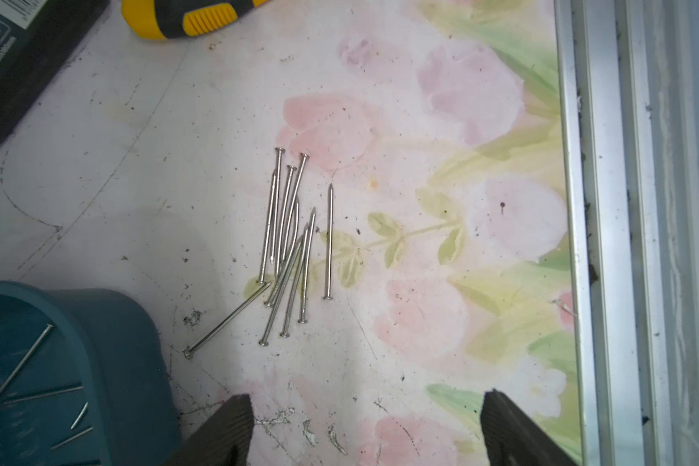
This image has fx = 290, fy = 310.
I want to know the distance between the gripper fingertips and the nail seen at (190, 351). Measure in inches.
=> 6.3 inches.
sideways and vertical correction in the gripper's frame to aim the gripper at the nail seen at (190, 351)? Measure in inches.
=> 4.8 inches left, 2.4 inches down.
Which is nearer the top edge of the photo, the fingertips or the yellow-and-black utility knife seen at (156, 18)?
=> The yellow-and-black utility knife seen at (156, 18).
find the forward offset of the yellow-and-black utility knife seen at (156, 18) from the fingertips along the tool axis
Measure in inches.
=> 6.5 inches.
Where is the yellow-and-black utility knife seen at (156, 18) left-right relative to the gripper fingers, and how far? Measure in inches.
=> 5.3 inches left.
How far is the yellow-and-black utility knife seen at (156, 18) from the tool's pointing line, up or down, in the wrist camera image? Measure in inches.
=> 5.1 inches up.
